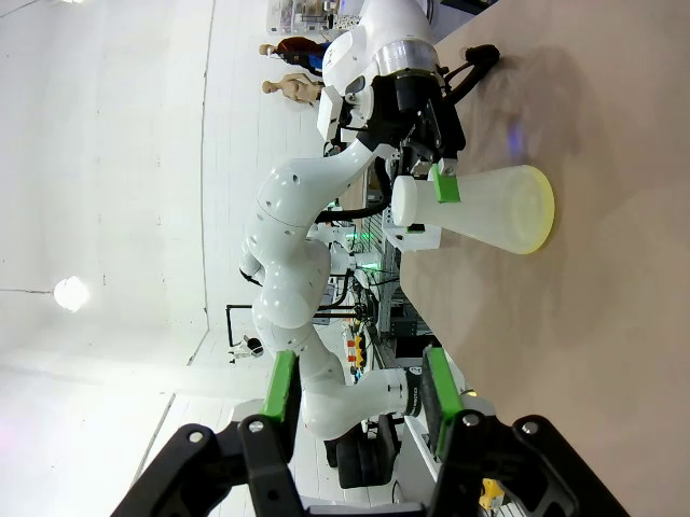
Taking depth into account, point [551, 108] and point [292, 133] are three hundred seventy-four centimetres apart.
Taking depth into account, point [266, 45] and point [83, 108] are two hundred eleven centimetres apart.
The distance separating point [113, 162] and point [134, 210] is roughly fifty-eight centimetres.
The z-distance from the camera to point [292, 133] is three hundred eighty-three centimetres.
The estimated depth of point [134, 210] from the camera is three hundred seventy-five centimetres.
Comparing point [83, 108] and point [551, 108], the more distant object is point [83, 108].
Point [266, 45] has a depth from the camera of three hundred forty-three centimetres.
